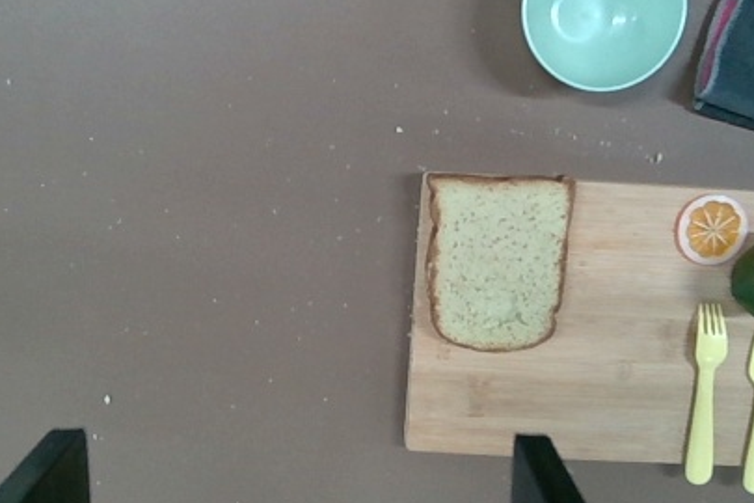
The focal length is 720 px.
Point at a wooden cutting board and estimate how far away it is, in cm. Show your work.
Position in the image: (604, 386)
Edges: (608, 458), (622, 185)
Span in the image = √((622 - 608)² + (458 - 185)²) = 273 px
Physical span ≈ 23.4 cm
Depth = focal length × physical span / span in the image = 720 × 23.4 / 273 = 61.7 cm
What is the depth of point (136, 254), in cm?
60.3
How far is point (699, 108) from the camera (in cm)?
57.6
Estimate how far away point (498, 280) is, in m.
0.570
